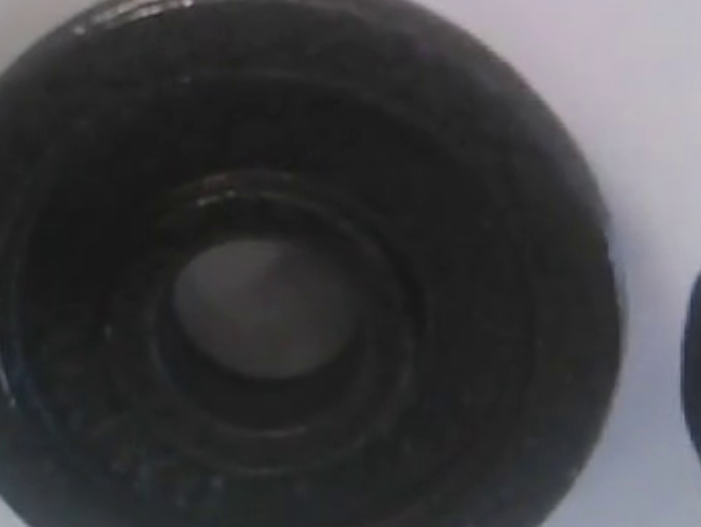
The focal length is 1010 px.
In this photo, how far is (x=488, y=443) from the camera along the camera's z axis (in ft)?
0.45

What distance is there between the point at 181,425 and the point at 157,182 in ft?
0.11

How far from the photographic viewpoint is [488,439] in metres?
0.14

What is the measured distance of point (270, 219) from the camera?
0.13 meters

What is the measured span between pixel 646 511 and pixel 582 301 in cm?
3.9

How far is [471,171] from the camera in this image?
12.6 centimetres

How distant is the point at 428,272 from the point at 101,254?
0.04 meters

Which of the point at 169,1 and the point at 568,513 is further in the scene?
the point at 568,513

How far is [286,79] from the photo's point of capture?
4.75 inches

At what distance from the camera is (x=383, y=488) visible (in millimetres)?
137

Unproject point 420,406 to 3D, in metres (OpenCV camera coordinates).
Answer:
(0.009, 0.018, 0.135)

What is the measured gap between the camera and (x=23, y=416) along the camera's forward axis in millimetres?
133

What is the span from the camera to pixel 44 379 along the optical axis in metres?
0.13

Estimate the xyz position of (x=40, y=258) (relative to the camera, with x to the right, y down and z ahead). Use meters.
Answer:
(-0.040, 0.000, 0.127)

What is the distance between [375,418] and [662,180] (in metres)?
0.05
